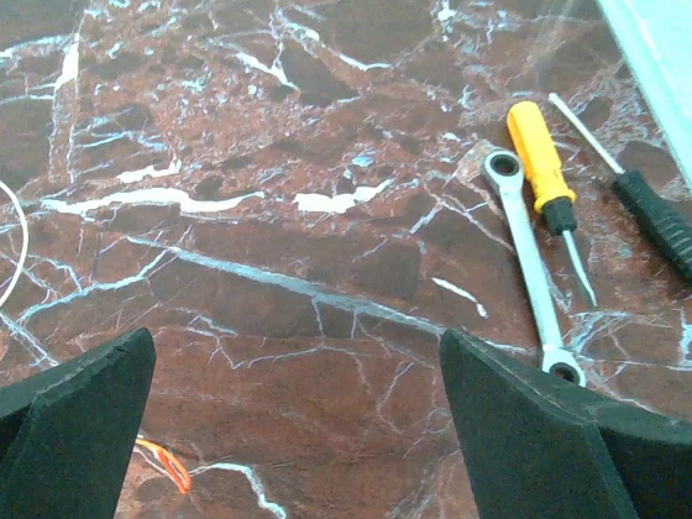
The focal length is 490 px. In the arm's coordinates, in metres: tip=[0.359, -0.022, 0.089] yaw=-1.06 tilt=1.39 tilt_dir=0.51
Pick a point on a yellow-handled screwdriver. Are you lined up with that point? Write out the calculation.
Yellow-handled screwdriver: pixel (528, 129)
Spot straight below the gripper: (290, 407)
Gap right in the picture: about 0.134 m
Gap up in the picture: about 0.152 m
Picture right, in the arm's axes = (cos(yaw), sin(yaw)) = (cos(-1.06), sin(-1.06)) = (0.489, -0.872)
Picture up, in the arm's axes = (-sin(yaw), cos(yaw)) = (0.872, 0.489)
Move = gap right * picture right + gap up * picture up = 0.134 * (0.489, -0.872) + 0.152 * (0.872, 0.489) = (0.198, -0.043) m
New position = tip + move = (0.359, -0.022) + (0.198, -0.043) = (0.557, -0.065) m
Length of the move = sqrt(0.198^2 + (-0.043)^2) = 0.203 m
Lined up (within 0.02 m)? 0.203 >= 0.02, so no
